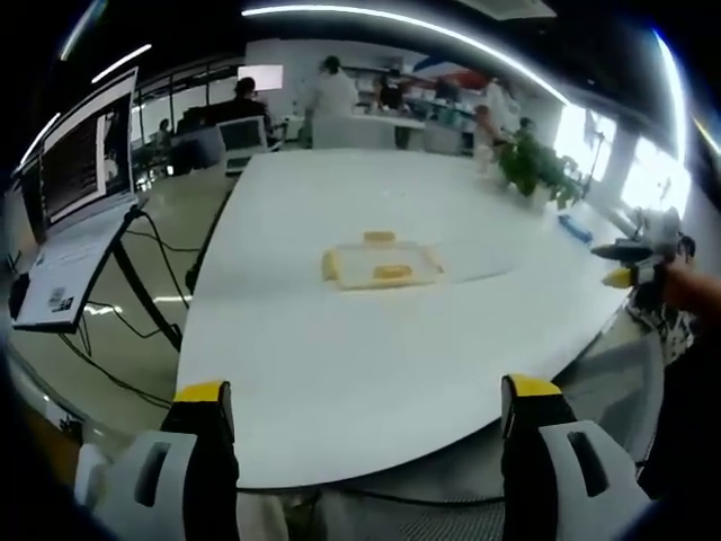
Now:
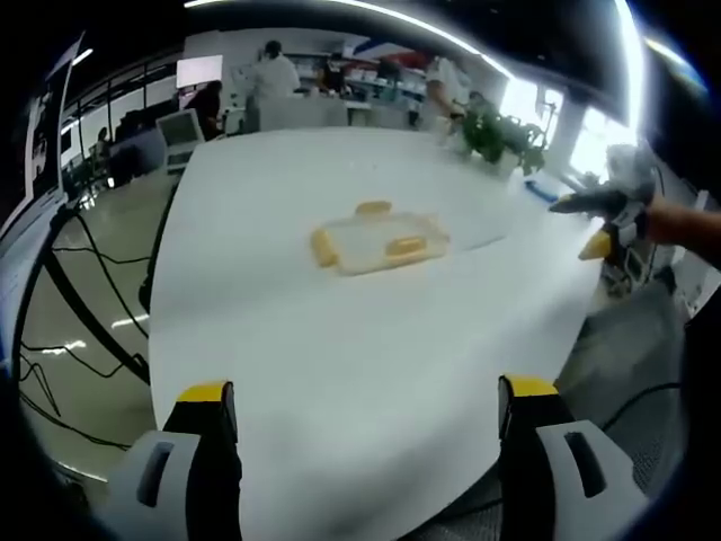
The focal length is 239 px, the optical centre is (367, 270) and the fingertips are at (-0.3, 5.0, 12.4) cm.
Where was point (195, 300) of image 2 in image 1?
[226, 293]
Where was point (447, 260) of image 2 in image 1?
[437, 288]
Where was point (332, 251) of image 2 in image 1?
[334, 269]
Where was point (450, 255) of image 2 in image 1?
[440, 283]
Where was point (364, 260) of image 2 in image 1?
[357, 280]
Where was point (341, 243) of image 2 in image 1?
[343, 263]
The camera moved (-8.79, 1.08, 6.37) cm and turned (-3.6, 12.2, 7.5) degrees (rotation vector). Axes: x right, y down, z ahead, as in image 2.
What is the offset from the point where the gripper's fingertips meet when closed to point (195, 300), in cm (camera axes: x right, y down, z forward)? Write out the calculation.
Same point in image 1: (226, 293)
Lens distortion: too large to triangulate
Estimated depth ≈ 21.6 cm
Right of the camera ≈ -19.3 cm
Down from the camera ≈ 3.3 cm
Offset = (right, down, depth) - fingertips = (-19.3, 3.3, 21.6) - (-0.3, 5.0, 12.4) = (-19.0, -1.7, 9.2) cm
Is that point where the fingertips would close? no
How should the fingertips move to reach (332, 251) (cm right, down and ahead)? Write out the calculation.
Same point in image 1: (334, 269)
Lens distortion: small
With the camera's turn undone = (334, 269) rotated by (3.6, -12.2, -7.5) degrees = (279, 262)
Shift in x = 279 - 332 = -53 px
Pixels from centre = 279 - 367 = -88 px
Depth = (focal length · move right - pixels from centre · move ahead) / shift = (239 · (-8.79) - (-88) · 6.37) / (-53) = (-2100.81 - (-560.56)) / (-53) = -1540.25 / (-53) = 29.1 cm
Right of the camera = (x - centre x) · depth / focal length = (332 - 367) · 29.1 / 239 = -4.3 cm
Down from the camera = (y - centre y) · depth / focal length = (251 - 270) · 29.1 / 239 = -2.3 cm
Offset = (right, down, depth) - fingertips = (-4.3, -2.3, 29.1) - (-0.3, 5.0, 12.4) = (-4.0, -7.3, 16.7) cm
Is that point where the fingertips would close? no
